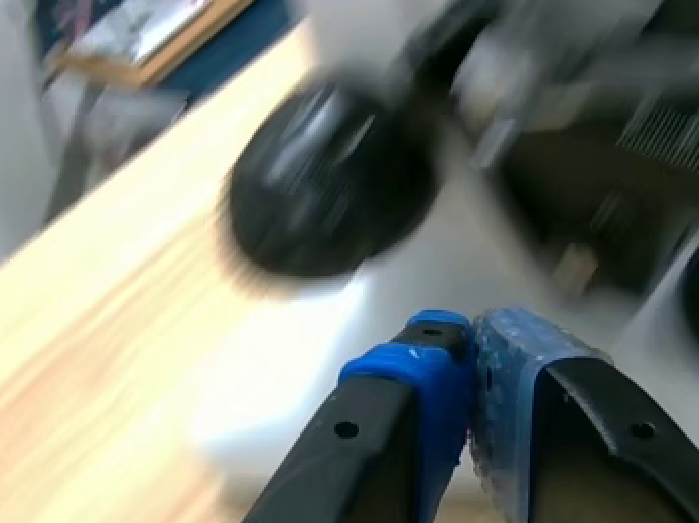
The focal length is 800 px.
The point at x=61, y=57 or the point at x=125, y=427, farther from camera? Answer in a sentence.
I'd go with the point at x=61, y=57.
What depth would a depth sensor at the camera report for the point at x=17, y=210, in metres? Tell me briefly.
Depth: 1.395 meters.
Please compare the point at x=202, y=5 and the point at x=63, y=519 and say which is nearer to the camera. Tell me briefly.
Going with the point at x=63, y=519.
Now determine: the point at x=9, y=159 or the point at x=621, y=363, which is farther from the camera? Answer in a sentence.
The point at x=9, y=159, it's more distant.
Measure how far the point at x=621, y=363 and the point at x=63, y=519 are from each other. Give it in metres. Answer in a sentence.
My estimate is 0.234 meters.
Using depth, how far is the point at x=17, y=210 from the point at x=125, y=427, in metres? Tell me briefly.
1.153 meters or so.
